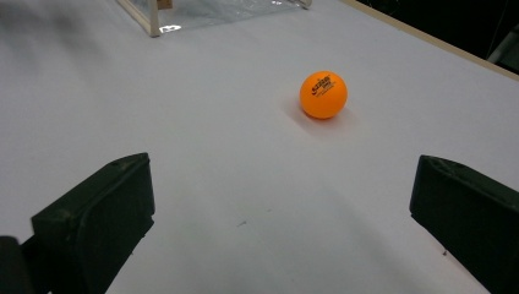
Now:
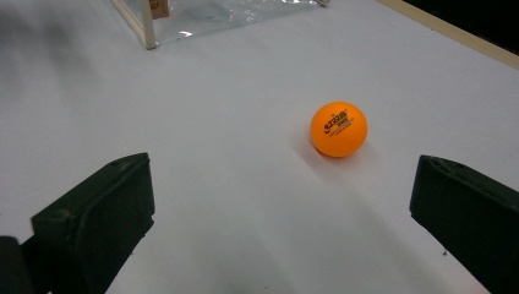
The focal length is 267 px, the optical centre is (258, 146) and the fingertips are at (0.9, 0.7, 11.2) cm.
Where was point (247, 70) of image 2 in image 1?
[242, 55]
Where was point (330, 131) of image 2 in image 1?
[316, 93]
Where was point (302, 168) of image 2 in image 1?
[294, 126]
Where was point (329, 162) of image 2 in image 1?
[316, 122]
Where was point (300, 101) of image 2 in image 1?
[289, 78]
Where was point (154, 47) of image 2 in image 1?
[159, 35]
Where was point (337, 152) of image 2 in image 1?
[322, 113]
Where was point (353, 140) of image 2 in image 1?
[335, 101]
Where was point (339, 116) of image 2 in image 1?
[324, 80]
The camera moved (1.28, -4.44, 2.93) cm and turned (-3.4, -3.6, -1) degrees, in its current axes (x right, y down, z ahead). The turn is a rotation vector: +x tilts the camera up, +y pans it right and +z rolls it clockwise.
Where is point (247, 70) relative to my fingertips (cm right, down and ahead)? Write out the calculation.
Match in image 1: (242, 55)
Lens distortion: small
Without the rotation = (242, 55) rotated by (3.4, 3.6, 1) degrees = (260, 37)
Shift in y = 37 - 70 = -33 px
Pixels from centre = 37 - 146 = -109 px
Depth = (focal length * move down - pixels from centre * move ahead) / shift = (267 * (-4.44) - (-109) * 2.93) / (-33) = (-1185.48 - (-319.37)) / (-33) = -866.11 / (-33) = 26.2 cm
Right of the camera = (x - centre x) * depth / focal length = (247 - 258) * 26.2 / 267 = -1.1 cm
Down from the camera = (y - centre y) * depth / focal length = (70 - 146) * 26.2 / 267 = -7.5 cm
From the fingertips = (right, down, depth) - fingertips = (-1.1, -7.5, 26.2) - (0.9, 0.7, 11.2) = (-2.0, -8.2, 15.0) cm
Would the fingertips close on that exact spot? no
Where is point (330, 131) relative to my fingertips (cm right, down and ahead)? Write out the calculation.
Match in image 1: (316, 93)
Lens distortion: small
Without the rotation = (316, 93) rotated by (3.4, 3.6, 1) degrees = (336, 77)
Shift in y = 77 - 131 = -54 px
Pixels from centre = 77 - 146 = -69 px
Depth = (focal length * move down - pixels from centre * move ahead) / shift = (267 * (-4.44) - (-69) * 2.93) / (-54) = (-1185.48 - (-202.17)) / (-54) = -983.31 / (-54) = 18.2 cm
Right of the camera = (x - centre x) * depth / focal length = (330 - 258) * 18.2 / 267 = 4.9 cm
Down from the camera = (y - centre y) * depth / focal length = (131 - 146) * 18.2 / 267 = -1.0 cm
From the fingertips = (right, down, depth) - fingertips = (4.9, -1.0, 18.2) - (0.9, 0.7, 11.2) = (4.0, -1.7, 7.0) cm
Would the fingertips close on that exact spot? no
